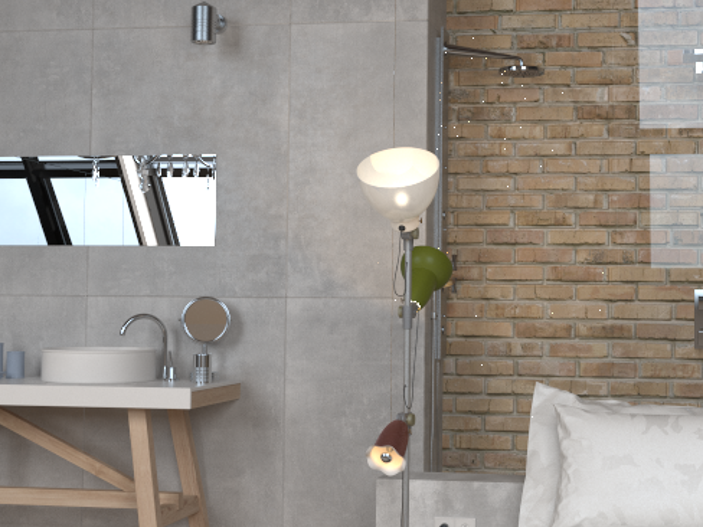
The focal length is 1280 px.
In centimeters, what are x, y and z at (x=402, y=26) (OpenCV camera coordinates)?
(18, -84, 454)

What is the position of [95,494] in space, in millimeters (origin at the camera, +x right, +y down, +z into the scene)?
(-997, 907, 5146)

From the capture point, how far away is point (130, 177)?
17.9 feet

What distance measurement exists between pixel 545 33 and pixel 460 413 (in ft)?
4.47

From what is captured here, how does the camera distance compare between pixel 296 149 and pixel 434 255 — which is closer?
pixel 434 255

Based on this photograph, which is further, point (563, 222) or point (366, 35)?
point (366, 35)

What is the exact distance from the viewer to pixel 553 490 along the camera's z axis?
391 cm

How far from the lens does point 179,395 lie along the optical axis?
477 centimetres

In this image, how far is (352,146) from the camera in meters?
5.23

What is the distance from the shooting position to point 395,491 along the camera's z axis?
4282mm

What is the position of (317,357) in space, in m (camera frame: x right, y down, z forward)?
(-0.13, 0.38, 5.23)

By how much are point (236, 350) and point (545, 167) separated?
5.31 ft

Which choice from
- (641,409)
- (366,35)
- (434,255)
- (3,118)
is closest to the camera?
(641,409)

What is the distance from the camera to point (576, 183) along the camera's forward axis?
4.37 m

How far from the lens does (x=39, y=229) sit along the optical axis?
554 cm

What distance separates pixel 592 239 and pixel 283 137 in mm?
1524

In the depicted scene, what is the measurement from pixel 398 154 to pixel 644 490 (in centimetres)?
130

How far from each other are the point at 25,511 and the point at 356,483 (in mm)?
1434

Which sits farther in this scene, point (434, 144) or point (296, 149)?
point (296, 149)

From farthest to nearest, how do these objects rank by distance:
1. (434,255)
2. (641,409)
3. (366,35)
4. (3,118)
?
(3,118) > (366,35) > (434,255) > (641,409)

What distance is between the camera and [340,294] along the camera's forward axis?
205 inches

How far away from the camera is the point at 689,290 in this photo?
168 inches

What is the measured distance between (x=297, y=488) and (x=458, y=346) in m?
1.16
